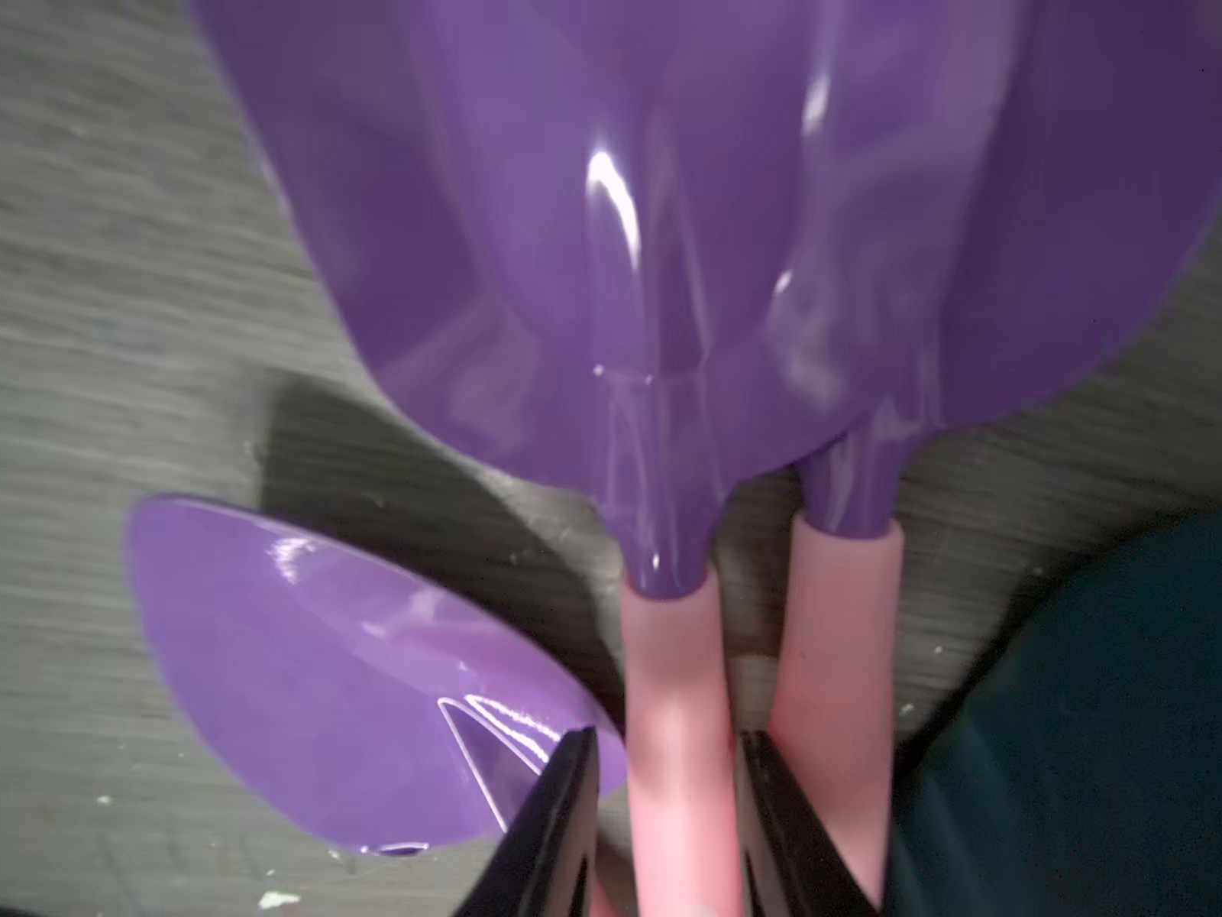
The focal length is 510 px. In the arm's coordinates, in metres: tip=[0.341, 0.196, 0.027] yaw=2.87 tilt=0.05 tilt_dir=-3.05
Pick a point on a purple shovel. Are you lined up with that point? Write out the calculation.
Purple shovel: at (379, 708)
Spot straight below the gripper: (679, 755)
Gap right in the image ≈ -0.054 m
Gap up in the image ≈ 0.009 m
Image right, in the arm's axes = (cos(yaw), sin(yaw)) = (cos(2.87), sin(2.87)) = (-0.963, 0.268)
Image up, in the arm's axes = (-sin(yaw), cos(yaw)) = (-0.268, -0.963)
Move = gap right × image right + gap up × image up = -0.054 × (-0.963, 0.268) + 0.009 × (-0.268, -0.963) = (0.050, -0.023) m
Goal = tip + move = (0.341, 0.196) + (0.050, -0.023) = (0.391, 0.173) m
Length of the move = √(0.050² + (-0.023)²) = 0.055 m
Lined up (within 0.02 m)? 0.055 ≥ 0.02, so no
